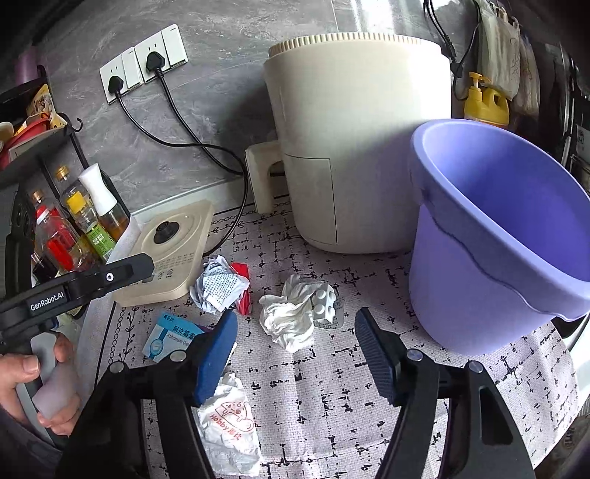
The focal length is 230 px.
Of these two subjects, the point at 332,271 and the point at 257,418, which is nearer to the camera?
the point at 257,418

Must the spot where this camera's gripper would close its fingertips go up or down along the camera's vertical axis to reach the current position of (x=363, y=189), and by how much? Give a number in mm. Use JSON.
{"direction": "up", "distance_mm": 99}

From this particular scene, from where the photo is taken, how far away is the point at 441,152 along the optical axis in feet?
0.51

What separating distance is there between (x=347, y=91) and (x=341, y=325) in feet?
0.72

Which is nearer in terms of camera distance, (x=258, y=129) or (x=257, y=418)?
(x=257, y=418)

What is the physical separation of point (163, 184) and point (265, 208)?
0.24m

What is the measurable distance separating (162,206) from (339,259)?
37.9 cm

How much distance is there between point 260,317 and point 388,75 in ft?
0.85

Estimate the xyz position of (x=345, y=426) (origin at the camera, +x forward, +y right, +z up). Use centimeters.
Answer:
(15.1, 4.4, -15.1)

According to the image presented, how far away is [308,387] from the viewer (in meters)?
0.18

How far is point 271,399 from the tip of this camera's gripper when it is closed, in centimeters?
11.4

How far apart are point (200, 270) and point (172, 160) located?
23.6 cm

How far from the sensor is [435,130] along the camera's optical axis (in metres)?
0.14

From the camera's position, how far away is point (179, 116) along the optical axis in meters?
0.31

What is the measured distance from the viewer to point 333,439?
0.14 m

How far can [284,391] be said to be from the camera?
18.3 centimetres

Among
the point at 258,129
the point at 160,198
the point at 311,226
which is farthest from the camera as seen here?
the point at 160,198

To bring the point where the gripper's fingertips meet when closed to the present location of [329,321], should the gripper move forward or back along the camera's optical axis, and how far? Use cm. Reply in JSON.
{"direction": "forward", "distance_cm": 8.4}

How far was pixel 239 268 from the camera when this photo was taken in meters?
0.27

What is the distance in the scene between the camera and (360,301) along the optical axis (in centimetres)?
24.1

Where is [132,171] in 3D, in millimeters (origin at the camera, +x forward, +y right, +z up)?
(358, -338, 169)

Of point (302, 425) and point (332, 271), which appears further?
point (332, 271)

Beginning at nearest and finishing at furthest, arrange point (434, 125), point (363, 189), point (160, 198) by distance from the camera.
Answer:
point (434, 125), point (363, 189), point (160, 198)

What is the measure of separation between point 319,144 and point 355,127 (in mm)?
38

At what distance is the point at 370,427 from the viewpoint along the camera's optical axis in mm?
145

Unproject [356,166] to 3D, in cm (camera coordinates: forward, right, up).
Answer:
(19.5, 5.8, 8.0)

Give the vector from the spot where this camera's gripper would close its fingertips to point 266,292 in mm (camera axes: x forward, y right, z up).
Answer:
(144, -36, -12)
